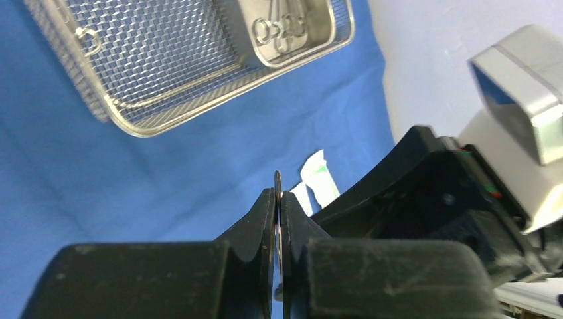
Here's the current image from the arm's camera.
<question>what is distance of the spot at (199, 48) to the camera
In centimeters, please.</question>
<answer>30.6 centimeters</answer>
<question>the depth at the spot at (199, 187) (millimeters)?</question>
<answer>317 millimeters</answer>
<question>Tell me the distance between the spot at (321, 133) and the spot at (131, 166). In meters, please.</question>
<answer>0.295 meters</answer>
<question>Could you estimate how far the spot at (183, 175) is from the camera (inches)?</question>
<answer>11.9 inches</answer>
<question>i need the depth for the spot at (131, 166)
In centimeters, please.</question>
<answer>26.5 centimeters</answer>
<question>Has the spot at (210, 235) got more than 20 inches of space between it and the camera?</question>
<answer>no</answer>
